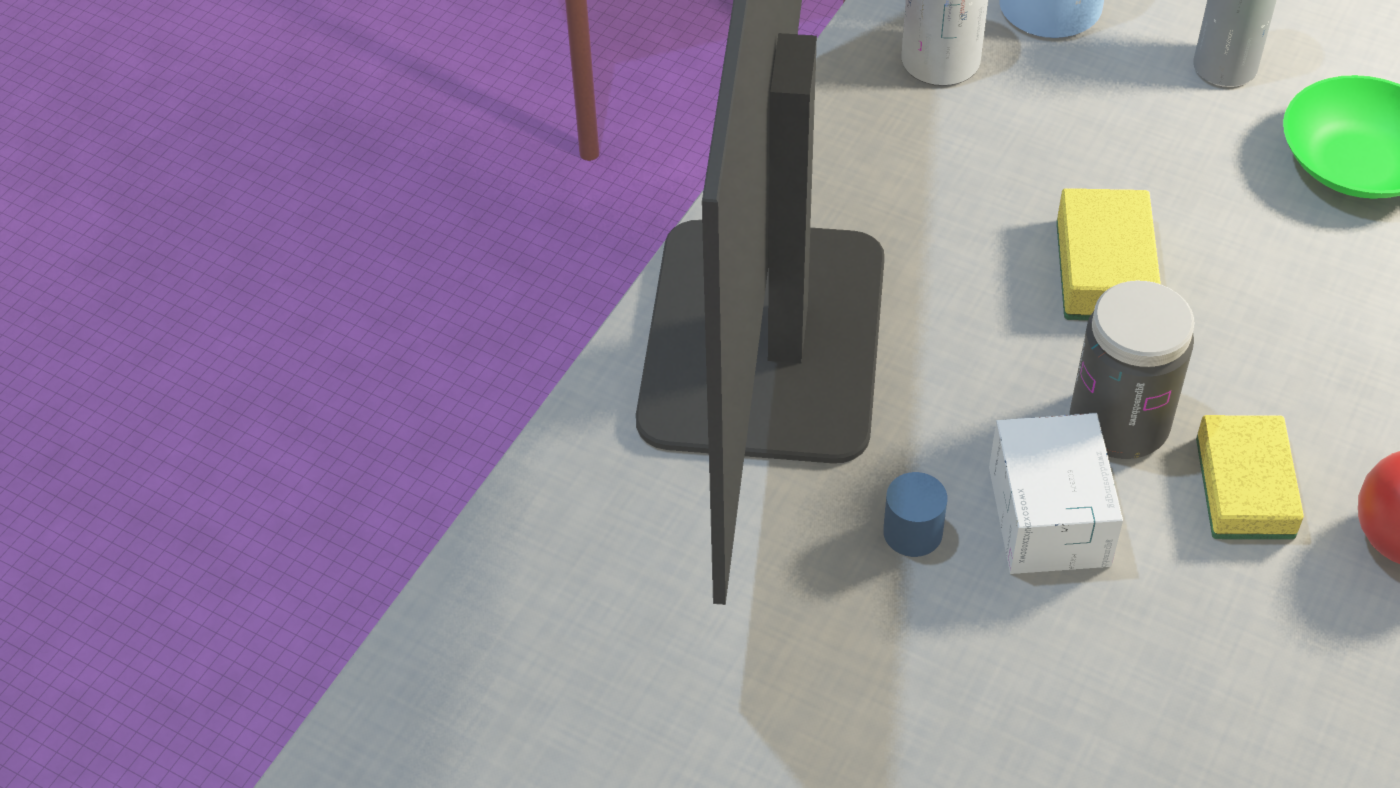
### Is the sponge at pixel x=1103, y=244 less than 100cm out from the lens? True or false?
False.

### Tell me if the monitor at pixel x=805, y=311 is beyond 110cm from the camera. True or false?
True.

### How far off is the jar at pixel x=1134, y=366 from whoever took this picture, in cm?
About 136cm.

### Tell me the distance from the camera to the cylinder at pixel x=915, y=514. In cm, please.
About 137cm.

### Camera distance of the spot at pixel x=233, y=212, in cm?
About 275cm.

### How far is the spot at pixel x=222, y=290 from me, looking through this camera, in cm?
About 267cm.

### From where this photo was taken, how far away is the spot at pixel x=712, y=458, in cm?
About 114cm.

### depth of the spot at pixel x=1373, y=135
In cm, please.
About 163cm.

